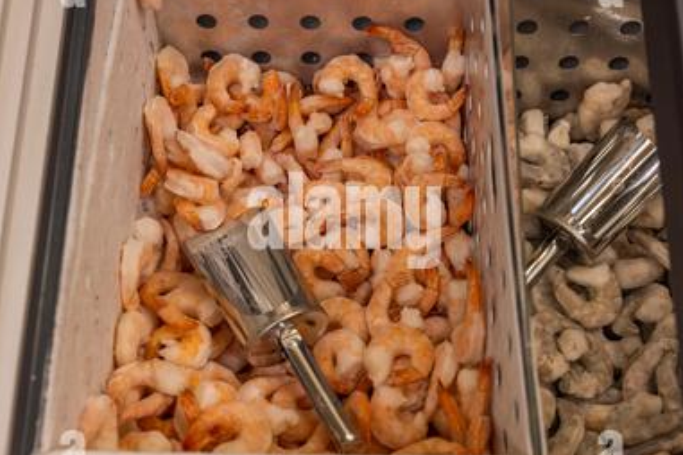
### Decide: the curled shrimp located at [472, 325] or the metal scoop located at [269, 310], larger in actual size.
Judging true size, the larger of the curled shrimp located at [472, 325] and the metal scoop located at [269, 310] is the metal scoop.

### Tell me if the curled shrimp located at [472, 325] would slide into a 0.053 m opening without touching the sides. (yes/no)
yes

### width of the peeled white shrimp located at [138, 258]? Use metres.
A gripper closing on the peeled white shrimp located at [138, 258] needs an opening of about 0.03 m.

